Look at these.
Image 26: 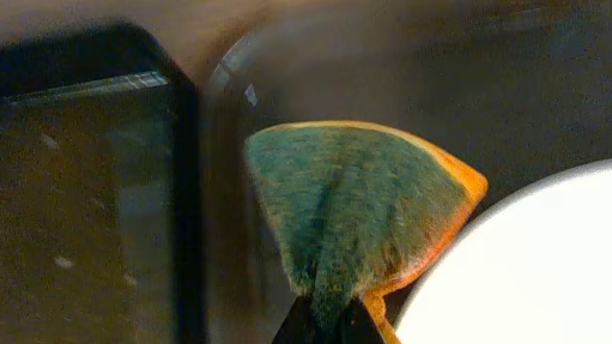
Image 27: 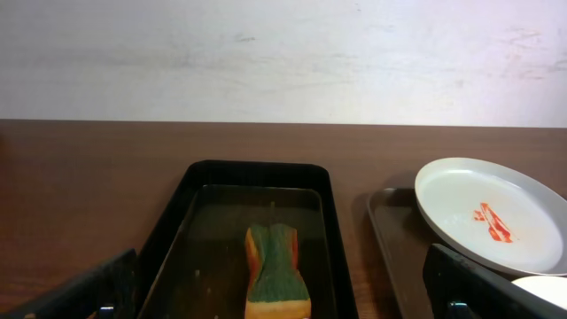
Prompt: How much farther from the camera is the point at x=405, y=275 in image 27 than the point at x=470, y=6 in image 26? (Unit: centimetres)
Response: 13.4cm

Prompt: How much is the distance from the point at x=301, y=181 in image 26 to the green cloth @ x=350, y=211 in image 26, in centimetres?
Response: 1.3cm

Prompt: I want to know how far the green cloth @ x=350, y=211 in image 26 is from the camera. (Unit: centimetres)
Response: 8.5cm

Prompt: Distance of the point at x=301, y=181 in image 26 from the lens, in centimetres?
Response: 8.9cm

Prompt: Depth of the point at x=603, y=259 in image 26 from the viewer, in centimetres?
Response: 13.1cm

